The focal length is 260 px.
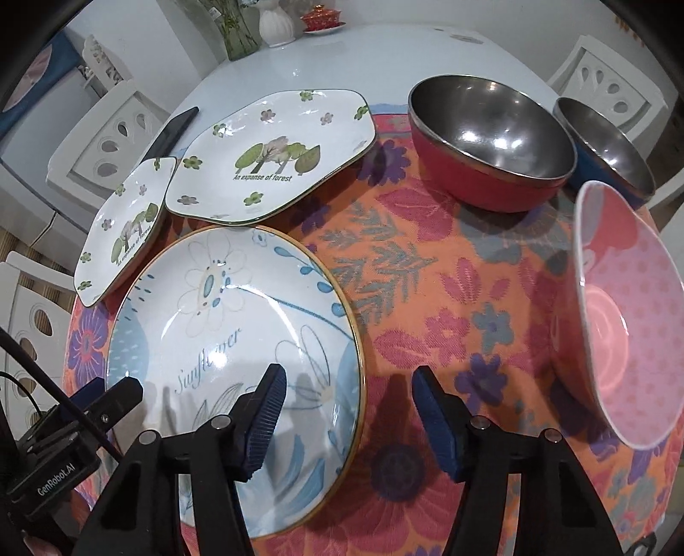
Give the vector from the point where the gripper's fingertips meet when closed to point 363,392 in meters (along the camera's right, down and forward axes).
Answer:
(0.007, 0.003, -0.017)

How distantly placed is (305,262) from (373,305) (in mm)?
47

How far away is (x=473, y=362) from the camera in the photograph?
134 millimetres

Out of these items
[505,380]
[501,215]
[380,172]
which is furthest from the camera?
[380,172]

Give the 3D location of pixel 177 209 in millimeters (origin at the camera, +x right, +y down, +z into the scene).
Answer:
(-131, -74, 168)

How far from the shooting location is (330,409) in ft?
0.422

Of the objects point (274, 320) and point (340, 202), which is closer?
point (274, 320)

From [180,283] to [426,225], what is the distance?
0.183 metres

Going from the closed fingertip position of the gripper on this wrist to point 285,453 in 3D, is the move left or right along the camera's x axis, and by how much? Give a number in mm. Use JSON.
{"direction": "left", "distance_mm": 34}

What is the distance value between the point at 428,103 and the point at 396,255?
11.6cm

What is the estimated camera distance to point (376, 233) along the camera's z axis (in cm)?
17.0

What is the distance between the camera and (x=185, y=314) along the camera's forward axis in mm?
168

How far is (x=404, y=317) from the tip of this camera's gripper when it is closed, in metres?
0.049

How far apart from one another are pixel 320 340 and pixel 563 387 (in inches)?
6.15

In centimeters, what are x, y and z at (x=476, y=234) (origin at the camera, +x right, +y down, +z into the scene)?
(8.9, -4.7, 15.8)

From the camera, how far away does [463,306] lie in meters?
0.145

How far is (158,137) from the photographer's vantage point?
32.1 centimetres

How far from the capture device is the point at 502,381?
0.419 feet

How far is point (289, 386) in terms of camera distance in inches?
5.59

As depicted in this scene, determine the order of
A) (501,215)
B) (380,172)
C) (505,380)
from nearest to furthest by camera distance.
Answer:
(505,380), (501,215), (380,172)

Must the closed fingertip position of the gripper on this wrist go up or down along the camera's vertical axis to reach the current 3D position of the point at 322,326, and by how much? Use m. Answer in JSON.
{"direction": "up", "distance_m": 0.024}

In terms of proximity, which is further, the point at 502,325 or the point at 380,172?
the point at 380,172

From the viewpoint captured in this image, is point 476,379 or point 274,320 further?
point 274,320

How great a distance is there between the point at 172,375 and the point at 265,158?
202 millimetres

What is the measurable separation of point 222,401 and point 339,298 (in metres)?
0.100

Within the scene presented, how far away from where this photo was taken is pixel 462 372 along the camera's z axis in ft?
0.440

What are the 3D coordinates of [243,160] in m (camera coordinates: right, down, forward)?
(-0.098, -0.140, 0.217)
